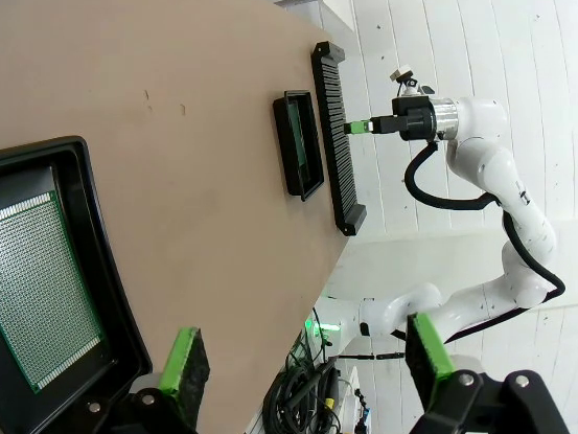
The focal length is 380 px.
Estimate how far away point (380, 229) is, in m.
2.184
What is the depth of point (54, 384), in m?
0.199
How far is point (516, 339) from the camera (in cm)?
212.7
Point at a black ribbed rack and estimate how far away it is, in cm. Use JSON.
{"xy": [328, 54], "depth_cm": 84.7}
